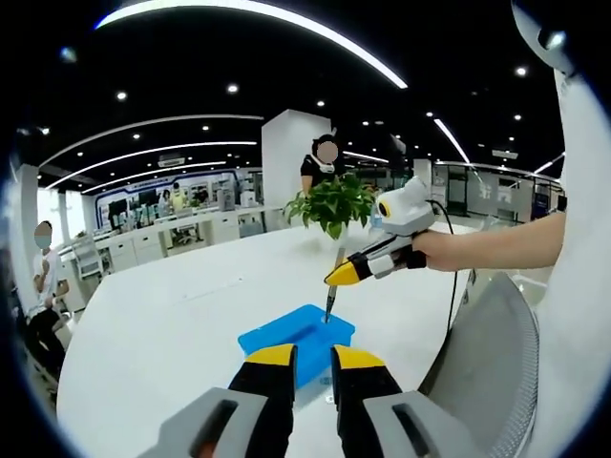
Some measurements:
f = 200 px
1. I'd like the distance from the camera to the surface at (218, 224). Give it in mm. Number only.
2554
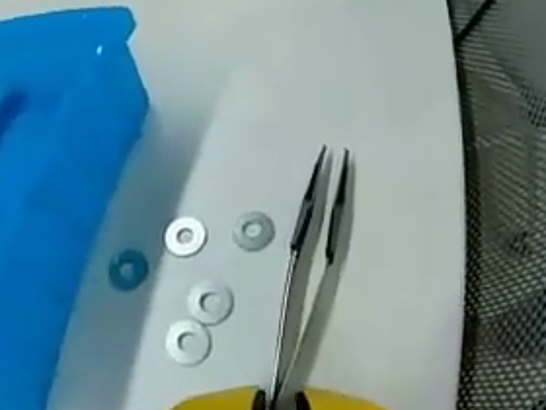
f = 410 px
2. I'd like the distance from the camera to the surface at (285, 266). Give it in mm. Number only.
148
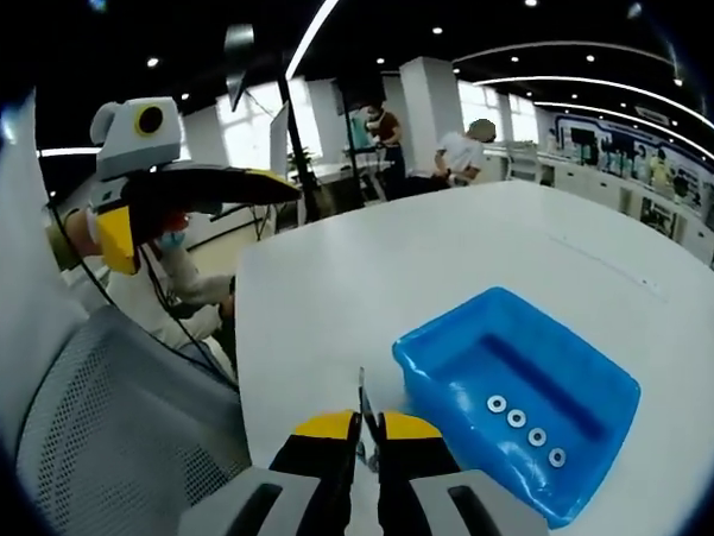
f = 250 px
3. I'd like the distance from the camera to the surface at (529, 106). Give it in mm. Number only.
4314
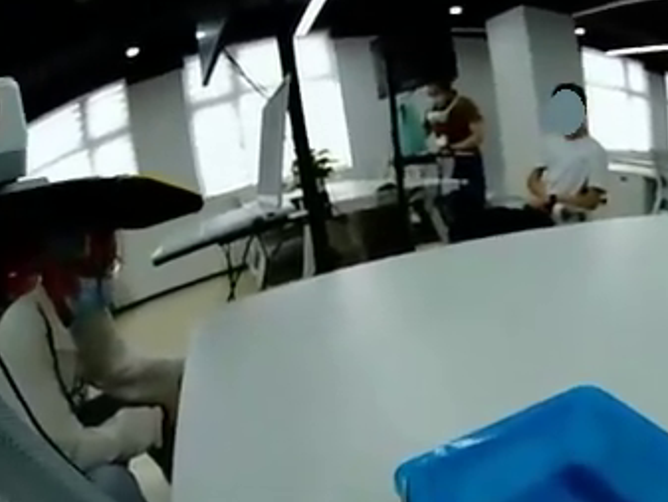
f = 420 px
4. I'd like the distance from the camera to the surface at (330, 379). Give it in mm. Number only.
360
